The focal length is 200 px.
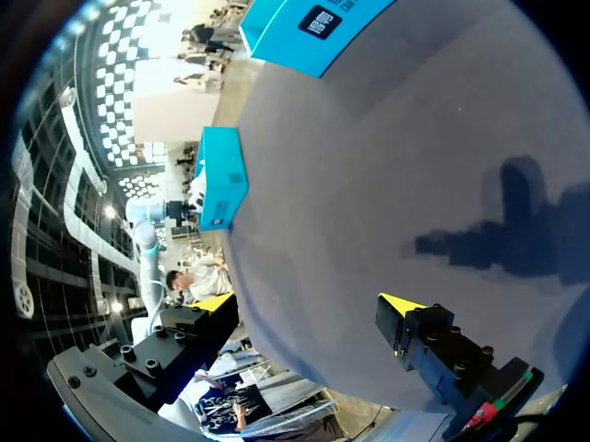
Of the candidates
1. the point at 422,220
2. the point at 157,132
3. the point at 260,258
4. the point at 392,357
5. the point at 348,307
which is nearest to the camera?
the point at 422,220

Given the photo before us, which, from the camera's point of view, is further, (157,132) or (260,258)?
(157,132)

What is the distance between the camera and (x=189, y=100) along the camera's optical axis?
12.214 ft

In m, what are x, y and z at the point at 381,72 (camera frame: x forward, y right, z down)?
(0.196, 0.104, -0.219)

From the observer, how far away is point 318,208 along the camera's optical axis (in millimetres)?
344

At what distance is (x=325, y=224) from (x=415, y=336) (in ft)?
0.91

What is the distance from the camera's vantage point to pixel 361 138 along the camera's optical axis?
0.25 metres

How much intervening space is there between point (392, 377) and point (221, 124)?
504.6 cm

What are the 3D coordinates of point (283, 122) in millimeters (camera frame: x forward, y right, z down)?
(404, -57, -244)

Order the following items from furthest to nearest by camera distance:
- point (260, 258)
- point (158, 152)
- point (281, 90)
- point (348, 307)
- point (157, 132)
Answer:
point (158, 152) > point (157, 132) > point (260, 258) > point (281, 90) > point (348, 307)

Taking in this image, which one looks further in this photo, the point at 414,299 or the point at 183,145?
the point at 183,145

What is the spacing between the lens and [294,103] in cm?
36.3

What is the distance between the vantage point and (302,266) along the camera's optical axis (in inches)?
15.92

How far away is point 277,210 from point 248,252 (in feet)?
0.93

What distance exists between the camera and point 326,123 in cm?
29.8

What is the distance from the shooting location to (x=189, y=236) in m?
6.34

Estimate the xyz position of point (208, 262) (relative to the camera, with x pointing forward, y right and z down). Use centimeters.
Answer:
(197.7, -112.8, 41.7)

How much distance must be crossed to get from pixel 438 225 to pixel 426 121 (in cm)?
12.2

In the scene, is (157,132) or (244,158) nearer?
(244,158)

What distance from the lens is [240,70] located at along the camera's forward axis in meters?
2.94

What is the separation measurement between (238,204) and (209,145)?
0.25 m

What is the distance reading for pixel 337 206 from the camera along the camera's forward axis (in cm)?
30.5

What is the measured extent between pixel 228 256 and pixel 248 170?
553mm
